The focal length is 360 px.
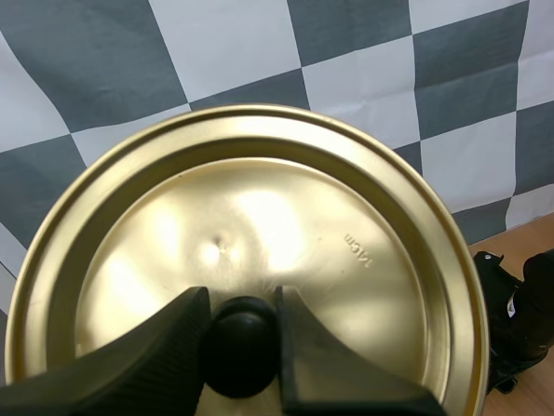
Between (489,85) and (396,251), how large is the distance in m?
0.503

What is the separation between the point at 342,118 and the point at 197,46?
0.715ft

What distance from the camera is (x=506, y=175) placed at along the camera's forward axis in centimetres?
60.2

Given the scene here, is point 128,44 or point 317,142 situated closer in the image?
point 317,142

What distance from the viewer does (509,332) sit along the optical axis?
39.8 centimetres

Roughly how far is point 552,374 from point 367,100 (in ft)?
1.443

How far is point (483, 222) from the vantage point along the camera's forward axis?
648 millimetres

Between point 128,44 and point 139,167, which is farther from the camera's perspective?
point 128,44

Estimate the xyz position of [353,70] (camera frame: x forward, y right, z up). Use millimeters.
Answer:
(493, 104, 188)

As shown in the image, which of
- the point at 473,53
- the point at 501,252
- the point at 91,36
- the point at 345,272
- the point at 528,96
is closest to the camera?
the point at 345,272

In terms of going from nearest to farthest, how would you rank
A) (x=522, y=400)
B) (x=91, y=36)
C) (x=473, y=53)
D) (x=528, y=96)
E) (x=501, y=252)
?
(x=91, y=36), (x=522, y=400), (x=473, y=53), (x=528, y=96), (x=501, y=252)

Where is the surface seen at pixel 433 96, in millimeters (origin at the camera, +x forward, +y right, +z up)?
(525, 229, 164)

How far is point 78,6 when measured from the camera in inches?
15.70

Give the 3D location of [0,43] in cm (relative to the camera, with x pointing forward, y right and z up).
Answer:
(39.5, -30.0, 17.9)

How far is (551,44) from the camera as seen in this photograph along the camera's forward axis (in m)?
0.504

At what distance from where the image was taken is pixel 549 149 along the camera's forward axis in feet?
1.925

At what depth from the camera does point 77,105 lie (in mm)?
441

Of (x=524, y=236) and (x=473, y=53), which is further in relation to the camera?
(x=524, y=236)

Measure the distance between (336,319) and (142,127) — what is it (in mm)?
407

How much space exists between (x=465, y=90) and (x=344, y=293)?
50.2 cm

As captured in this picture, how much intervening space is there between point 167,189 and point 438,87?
0.490m

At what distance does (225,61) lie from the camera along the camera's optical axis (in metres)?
0.457

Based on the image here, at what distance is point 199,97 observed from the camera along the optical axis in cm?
46.8
